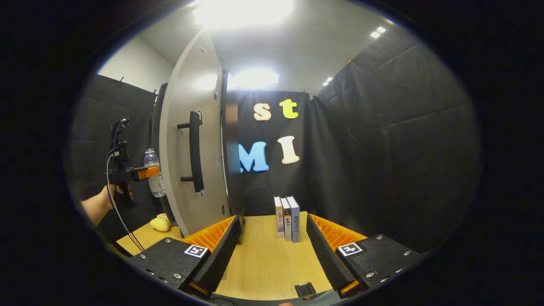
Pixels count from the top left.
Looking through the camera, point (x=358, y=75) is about 57.8 centimetres away.
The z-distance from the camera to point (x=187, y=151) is 21.4 centimetres.
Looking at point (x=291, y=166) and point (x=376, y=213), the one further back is point (x=291, y=166).
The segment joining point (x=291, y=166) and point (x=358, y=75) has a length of 99.0 centimetres.
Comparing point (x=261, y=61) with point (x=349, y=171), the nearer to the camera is point (x=349, y=171).
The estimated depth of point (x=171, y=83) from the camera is 14.0 centimetres.
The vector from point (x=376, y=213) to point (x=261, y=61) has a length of 295.7 centimetres.
